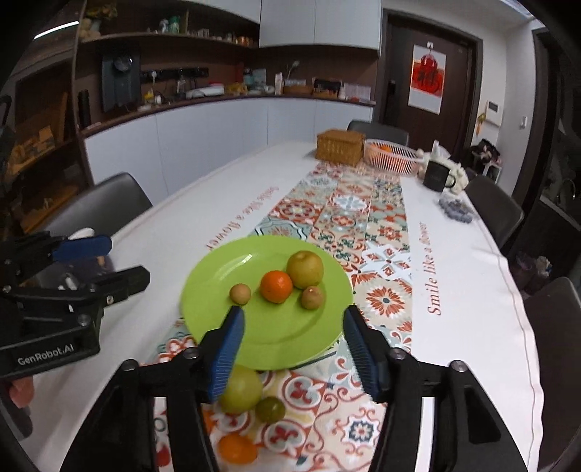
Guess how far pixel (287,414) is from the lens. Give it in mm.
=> 175 mm.
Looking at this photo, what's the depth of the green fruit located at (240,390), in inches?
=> 6.1 in.
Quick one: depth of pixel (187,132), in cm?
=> 100.5 cm.
